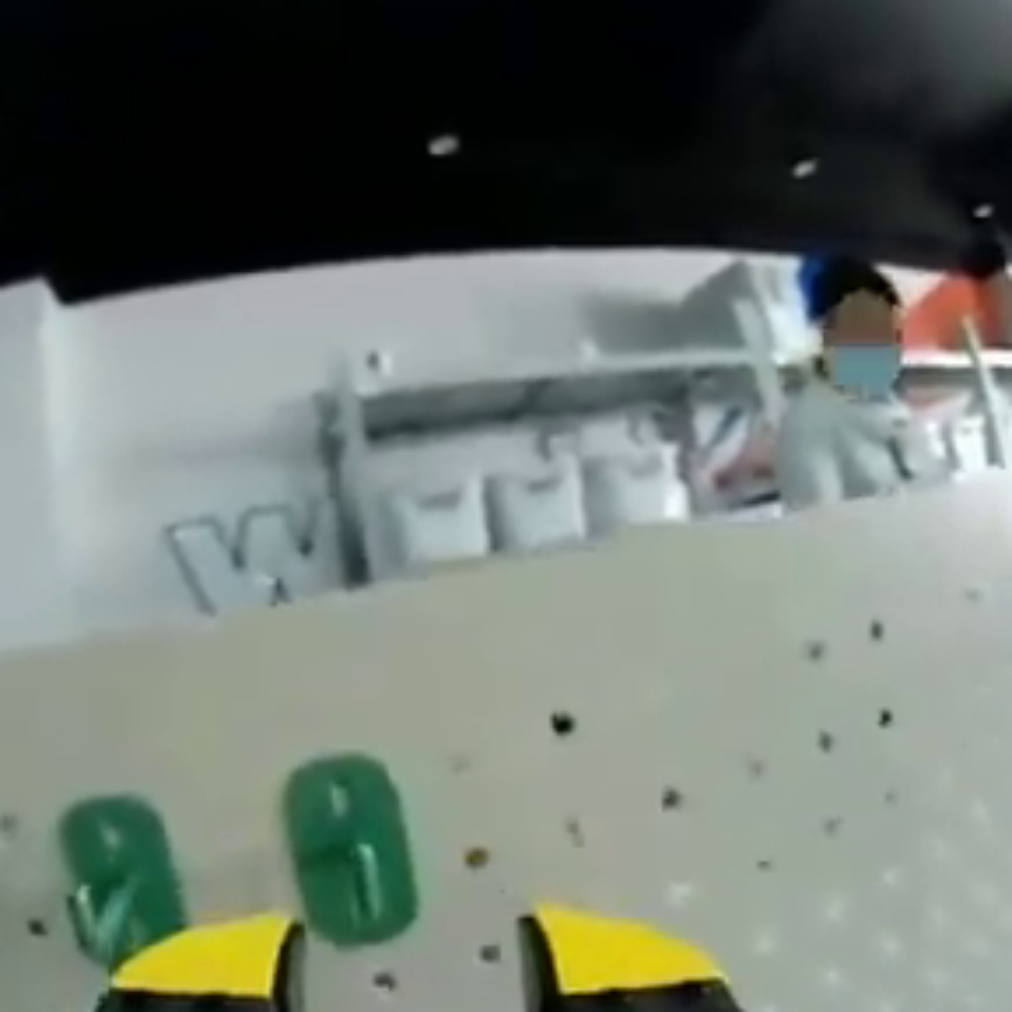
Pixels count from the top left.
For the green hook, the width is 3 cm.
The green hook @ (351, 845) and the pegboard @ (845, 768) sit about 14 cm from each other.
